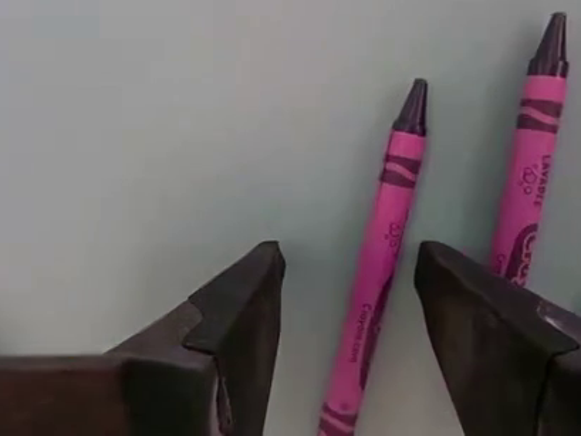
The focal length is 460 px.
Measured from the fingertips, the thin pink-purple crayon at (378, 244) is 0.014 meters away.
